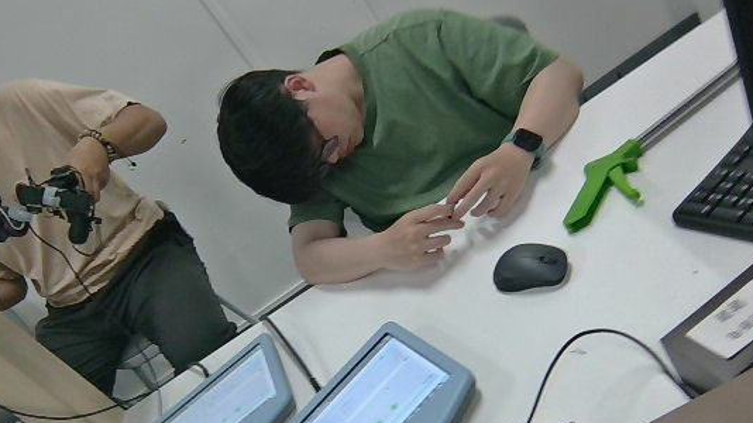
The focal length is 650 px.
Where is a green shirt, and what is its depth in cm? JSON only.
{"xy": [449, 74], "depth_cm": 115.9}
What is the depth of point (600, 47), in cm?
226.0
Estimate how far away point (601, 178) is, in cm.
90.6
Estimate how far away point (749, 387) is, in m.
0.494
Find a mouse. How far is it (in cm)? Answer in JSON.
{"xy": [529, 264], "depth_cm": 86.0}
